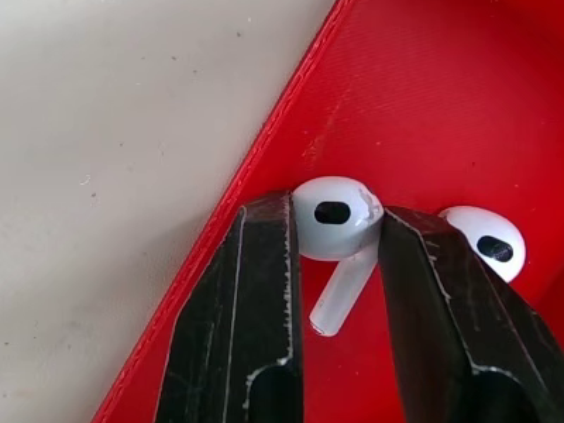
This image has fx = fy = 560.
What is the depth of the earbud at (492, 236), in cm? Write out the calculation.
True size ≈ 1.6 cm
Edges: (462, 206), (522, 266)
Size in pixels = √((522 − 462)² + (266 − 206)²) = 85 px
Distance from the camera = focal length × true size ÷ size in pixels = 560 × 1.6 ÷ 85 = 10.5 cm
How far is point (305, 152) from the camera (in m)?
0.104
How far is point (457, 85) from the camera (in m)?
0.102
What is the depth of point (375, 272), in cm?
11.6
